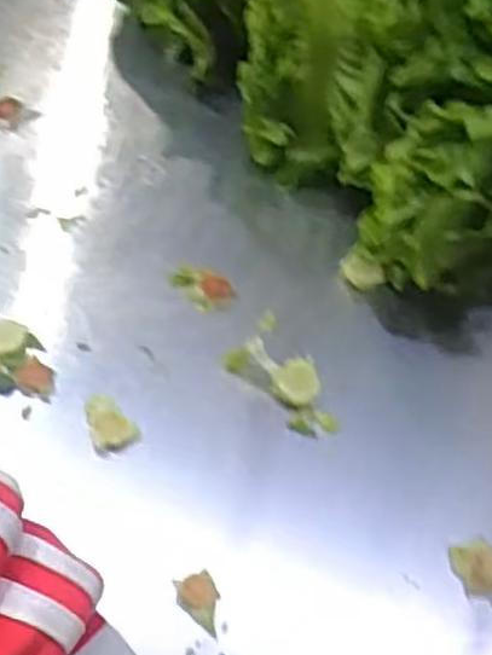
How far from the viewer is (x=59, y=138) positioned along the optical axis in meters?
0.64

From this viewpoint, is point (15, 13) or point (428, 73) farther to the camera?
point (15, 13)

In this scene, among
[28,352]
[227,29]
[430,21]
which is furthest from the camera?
[227,29]

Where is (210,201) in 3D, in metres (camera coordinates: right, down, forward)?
(-0.025, -0.083, 0.624)

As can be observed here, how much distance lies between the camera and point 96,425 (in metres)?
0.51

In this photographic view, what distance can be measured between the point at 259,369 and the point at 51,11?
1.182 feet

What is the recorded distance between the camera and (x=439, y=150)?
54.3 cm

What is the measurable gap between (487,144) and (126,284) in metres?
0.22

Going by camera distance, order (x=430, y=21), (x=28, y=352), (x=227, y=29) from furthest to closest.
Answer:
1. (x=227, y=29)
2. (x=430, y=21)
3. (x=28, y=352)

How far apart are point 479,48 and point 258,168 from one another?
154 millimetres

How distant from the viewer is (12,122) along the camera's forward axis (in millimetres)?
641

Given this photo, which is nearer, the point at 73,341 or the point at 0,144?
the point at 73,341

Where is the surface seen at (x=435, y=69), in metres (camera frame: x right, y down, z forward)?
(0.110, -0.149, 0.573)

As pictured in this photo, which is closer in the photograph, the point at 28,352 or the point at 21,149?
the point at 28,352

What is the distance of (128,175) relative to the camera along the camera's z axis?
635mm

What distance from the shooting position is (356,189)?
0.62m

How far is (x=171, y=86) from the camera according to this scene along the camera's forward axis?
691mm

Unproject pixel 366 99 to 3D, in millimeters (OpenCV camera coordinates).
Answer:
(75, -142, 613)

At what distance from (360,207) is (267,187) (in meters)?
0.07

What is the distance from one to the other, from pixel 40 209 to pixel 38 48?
156 millimetres

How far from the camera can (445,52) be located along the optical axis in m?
0.57

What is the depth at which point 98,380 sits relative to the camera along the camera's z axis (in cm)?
53.0

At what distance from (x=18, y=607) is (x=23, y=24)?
0.59 m
